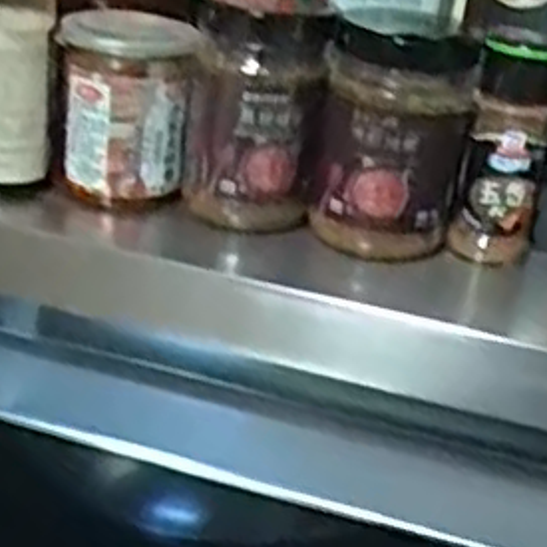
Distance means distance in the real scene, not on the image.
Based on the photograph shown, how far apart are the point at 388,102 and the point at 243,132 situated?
69 mm

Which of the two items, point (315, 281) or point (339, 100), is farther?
point (315, 281)

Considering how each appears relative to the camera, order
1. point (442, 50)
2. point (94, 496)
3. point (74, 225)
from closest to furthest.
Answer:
point (442, 50), point (74, 225), point (94, 496)

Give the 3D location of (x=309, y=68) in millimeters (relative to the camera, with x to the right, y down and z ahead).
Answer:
(16, -93, 537)

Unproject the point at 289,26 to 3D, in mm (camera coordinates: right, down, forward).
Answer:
(7, -113, 540)

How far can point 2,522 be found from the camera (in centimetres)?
83.7

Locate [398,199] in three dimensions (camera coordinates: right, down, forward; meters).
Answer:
(0.057, -0.033, 0.534)

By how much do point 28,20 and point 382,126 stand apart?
17.7cm

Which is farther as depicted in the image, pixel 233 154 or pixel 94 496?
pixel 94 496

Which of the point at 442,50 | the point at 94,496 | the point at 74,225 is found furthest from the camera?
the point at 94,496

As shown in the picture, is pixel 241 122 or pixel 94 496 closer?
pixel 241 122

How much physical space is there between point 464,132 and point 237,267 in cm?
12.8

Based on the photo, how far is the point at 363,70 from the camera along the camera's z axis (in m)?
0.533

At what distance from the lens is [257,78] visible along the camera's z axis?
534 mm

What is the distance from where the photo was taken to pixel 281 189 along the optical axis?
55.8cm

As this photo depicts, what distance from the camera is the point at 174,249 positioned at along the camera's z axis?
589 mm

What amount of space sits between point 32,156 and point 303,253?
144mm

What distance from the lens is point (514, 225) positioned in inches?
21.76

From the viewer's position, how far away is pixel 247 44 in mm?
543

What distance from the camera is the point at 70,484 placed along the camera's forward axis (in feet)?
2.793

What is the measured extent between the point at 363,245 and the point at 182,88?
11.5 cm

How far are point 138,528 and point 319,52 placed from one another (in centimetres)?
46.2

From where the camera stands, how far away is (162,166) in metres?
0.569
